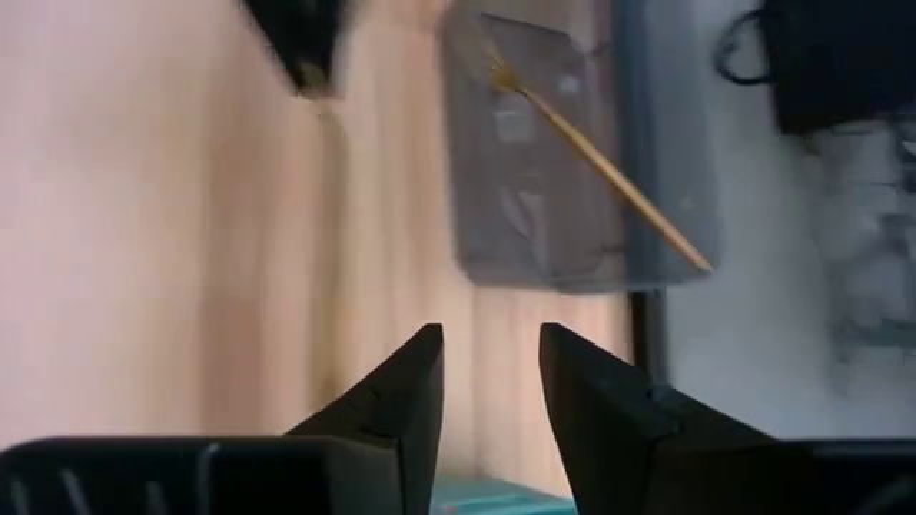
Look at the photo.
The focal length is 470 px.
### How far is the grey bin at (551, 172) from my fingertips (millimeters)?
229 millimeters.

